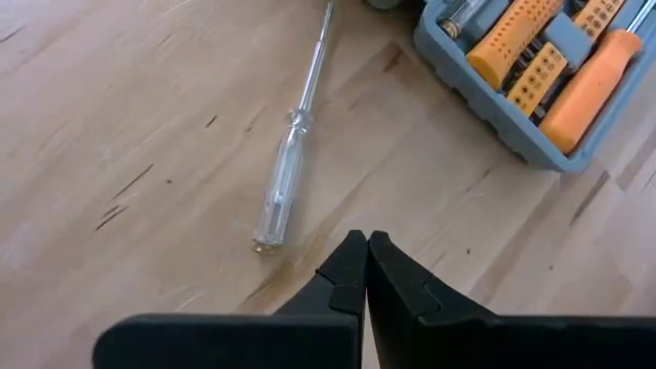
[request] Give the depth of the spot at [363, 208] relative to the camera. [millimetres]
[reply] Approximately 175 mm.
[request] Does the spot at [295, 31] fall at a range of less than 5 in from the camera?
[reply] No.
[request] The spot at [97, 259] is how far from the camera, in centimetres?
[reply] Approximately 14.5 cm.
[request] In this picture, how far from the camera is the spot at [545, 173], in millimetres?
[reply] Approximately 204 mm.
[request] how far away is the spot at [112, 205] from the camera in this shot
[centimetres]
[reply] Approximately 14.8 cm.
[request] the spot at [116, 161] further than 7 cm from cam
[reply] Yes.
